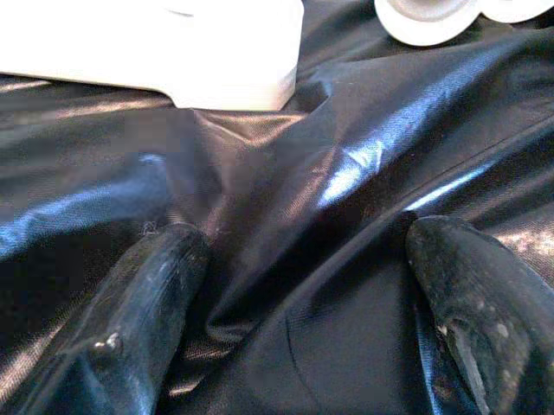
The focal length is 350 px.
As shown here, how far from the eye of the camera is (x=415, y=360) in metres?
0.082

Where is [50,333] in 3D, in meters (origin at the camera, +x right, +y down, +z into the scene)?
(-0.053, 0.031, 0.082)

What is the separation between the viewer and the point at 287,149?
0.108m

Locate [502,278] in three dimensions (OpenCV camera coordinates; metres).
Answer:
(0.041, 0.014, 0.063)

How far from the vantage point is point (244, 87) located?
0.124 metres

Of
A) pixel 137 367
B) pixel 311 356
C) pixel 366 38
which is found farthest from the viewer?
pixel 366 38

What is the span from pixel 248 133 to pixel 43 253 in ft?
0.221

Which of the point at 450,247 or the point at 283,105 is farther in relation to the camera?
the point at 283,105

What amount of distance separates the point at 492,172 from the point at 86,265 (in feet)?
0.383

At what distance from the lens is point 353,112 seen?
0.107 m

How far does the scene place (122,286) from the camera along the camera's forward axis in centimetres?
6.4

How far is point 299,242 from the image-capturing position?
9.4 centimetres

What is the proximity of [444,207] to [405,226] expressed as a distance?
0.014 metres

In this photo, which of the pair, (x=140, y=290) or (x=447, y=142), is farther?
(x=447, y=142)

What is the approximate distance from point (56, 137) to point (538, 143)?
0.146 metres

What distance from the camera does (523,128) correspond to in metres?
0.106

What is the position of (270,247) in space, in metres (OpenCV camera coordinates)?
(-0.001, 0.012, 0.094)

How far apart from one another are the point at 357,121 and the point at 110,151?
75mm

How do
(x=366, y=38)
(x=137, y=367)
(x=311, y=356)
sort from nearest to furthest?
(x=137, y=367)
(x=311, y=356)
(x=366, y=38)

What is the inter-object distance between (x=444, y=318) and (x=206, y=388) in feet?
0.181

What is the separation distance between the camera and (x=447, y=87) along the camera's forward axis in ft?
0.351

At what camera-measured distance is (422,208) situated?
3.91 inches

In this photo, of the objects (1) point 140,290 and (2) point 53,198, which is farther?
(2) point 53,198
